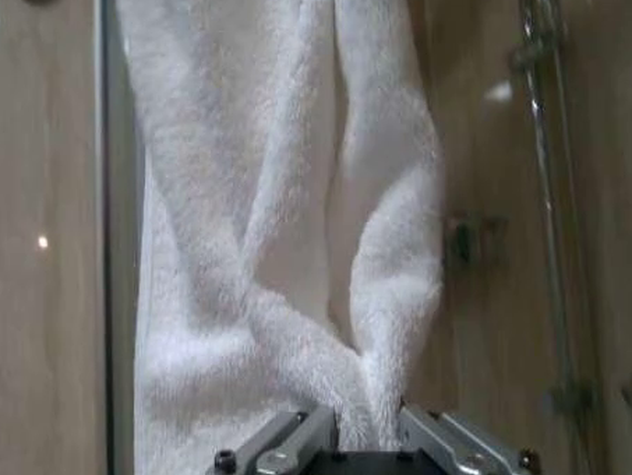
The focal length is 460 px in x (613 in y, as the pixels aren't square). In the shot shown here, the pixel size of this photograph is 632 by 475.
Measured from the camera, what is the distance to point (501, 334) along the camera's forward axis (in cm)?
108.4

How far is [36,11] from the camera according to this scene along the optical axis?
3.116 ft

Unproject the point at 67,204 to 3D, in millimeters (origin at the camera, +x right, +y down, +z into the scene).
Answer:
(-486, -48, 924)

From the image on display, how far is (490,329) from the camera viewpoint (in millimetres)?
1118

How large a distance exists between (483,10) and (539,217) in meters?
0.438

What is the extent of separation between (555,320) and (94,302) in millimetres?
943

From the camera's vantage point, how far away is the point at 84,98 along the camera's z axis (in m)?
0.957

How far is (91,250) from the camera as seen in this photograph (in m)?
0.929

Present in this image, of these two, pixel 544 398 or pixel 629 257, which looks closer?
pixel 629 257

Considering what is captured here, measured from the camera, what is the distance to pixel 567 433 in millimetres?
918

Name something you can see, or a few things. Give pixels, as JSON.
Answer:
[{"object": "towel", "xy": [264, 189]}]

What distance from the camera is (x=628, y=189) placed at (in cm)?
81.5

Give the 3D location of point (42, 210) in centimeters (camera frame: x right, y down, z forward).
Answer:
(-52.5, -3.9, 90.7)

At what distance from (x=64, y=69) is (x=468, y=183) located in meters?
0.958

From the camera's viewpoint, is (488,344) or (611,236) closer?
(611,236)

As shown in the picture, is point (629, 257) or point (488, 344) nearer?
point (629, 257)

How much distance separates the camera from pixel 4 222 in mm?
883

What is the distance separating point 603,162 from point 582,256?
0.468ft
